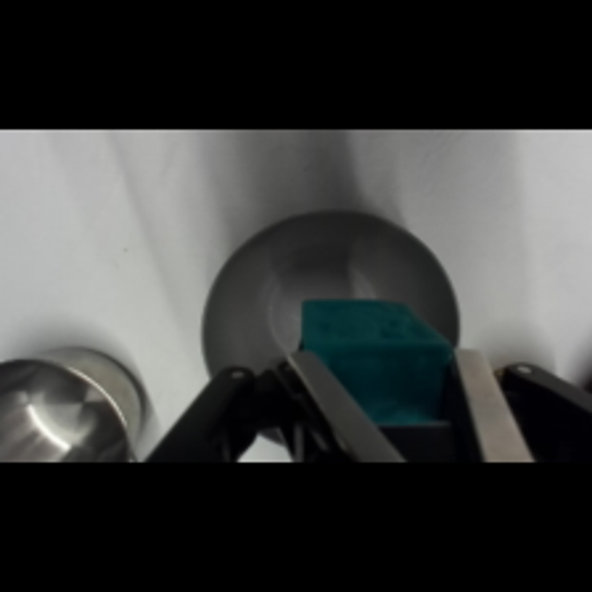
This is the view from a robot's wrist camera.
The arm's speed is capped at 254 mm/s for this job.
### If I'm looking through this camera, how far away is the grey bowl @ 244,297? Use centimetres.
Around 24.9 cm

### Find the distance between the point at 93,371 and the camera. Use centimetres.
Around 24.8 cm

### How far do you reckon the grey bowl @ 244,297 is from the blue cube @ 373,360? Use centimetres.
Around 15.3 cm

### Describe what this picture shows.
A gripper holds a teal block over a dark grey bowl on a white surface, with a shiny metal container off to the left.

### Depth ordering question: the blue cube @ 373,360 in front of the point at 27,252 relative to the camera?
Yep

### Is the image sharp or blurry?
Somewhat blurry

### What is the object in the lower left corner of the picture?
It is a shiny, round metal container.

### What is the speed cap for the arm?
254 mm/s

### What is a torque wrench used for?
It is used to tighten a bolt or nut to a set torque.

